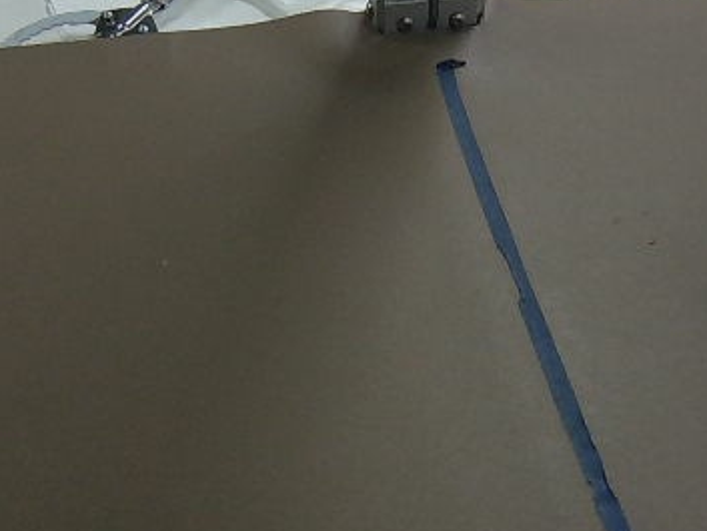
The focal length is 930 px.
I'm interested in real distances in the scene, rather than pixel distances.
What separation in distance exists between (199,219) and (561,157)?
198mm

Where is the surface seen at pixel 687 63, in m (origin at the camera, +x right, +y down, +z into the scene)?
(0.203, -0.123, 0.560)

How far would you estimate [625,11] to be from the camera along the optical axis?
0.59 m

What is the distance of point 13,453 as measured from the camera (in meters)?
0.39

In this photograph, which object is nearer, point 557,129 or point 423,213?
point 423,213

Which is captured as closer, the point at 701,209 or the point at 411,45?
the point at 701,209

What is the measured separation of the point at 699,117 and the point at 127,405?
35.2cm

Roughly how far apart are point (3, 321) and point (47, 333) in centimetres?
2.3

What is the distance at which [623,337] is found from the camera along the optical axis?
0.43 meters

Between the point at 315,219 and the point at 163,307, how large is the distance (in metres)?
0.09

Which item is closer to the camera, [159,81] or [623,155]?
[623,155]

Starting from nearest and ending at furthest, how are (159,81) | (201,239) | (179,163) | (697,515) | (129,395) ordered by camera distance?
(697,515)
(129,395)
(201,239)
(179,163)
(159,81)

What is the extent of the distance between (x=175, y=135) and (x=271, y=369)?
6.57 inches

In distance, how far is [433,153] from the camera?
510 mm

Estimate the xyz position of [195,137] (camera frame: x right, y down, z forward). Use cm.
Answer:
(-8.7, -7.1, 51.9)

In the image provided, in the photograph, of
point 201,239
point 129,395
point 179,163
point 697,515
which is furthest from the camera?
point 179,163

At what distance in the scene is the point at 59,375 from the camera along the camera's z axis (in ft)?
1.37

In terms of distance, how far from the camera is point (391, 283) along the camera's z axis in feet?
1.48

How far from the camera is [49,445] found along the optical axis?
1.299 ft

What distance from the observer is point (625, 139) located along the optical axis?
517mm

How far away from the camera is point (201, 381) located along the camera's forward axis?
41.6 centimetres

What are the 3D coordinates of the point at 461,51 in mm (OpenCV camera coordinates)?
(66, -130, 566)

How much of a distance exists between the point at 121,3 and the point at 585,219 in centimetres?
45.8
